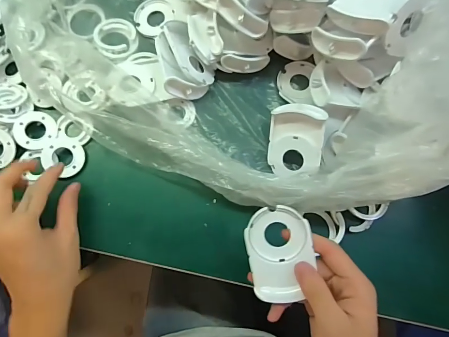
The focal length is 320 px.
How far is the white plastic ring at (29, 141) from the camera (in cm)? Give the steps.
Endpoints: (11, 130), (57, 130)
Real size ≈ 5.2 cm
Apparent size = 57 - 11 = 46 px
Distance from the camera = focal length · real size / apparent size = 320 · 5.2 / 46 = 36.2 cm
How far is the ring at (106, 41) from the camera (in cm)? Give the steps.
Endpoints: (93, 39), (138, 39)
Real size ≈ 5.6 cm
Apparent size = 138 - 93 = 45 px
Distance from the camera = focal length · real size / apparent size = 320 · 5.6 / 45 = 39.8 cm
